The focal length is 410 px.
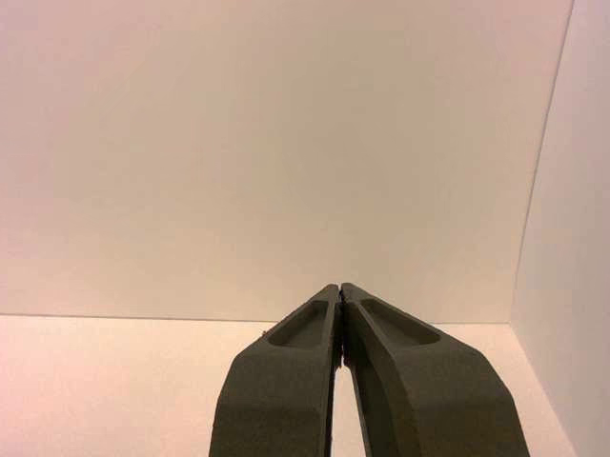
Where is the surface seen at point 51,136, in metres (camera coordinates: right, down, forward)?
(-0.368, -0.134, 0.598)

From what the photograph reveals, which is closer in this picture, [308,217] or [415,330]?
[415,330]

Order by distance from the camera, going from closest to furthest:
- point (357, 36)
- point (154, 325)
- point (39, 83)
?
point (357, 36) < point (39, 83) < point (154, 325)

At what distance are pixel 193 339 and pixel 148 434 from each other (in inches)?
6.70

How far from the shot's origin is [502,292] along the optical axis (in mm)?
623

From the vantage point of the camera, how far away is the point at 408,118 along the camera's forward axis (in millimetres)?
529

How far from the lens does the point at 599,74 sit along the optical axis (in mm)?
428

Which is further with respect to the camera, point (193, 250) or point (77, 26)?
point (193, 250)

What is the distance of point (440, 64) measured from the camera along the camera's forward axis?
49.8cm

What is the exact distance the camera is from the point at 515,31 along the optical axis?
0.475 meters

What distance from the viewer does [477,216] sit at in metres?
0.576

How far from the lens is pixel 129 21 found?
1.695 feet

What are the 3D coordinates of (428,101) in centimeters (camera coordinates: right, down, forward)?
(16.0, -16.4, 51.7)

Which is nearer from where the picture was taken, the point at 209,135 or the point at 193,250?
the point at 209,135

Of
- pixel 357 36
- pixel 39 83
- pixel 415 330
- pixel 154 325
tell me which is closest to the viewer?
pixel 415 330

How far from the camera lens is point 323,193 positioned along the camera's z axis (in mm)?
587

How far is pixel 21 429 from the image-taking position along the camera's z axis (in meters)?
0.531

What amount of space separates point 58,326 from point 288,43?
2.006 feet

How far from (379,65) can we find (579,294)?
1.208 ft

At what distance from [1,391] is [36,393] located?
0.181ft

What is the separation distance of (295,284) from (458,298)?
0.857ft

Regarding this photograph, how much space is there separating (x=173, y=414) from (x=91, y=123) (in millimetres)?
419

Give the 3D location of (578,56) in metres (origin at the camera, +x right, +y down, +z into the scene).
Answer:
(0.321, -0.203, 0.463)
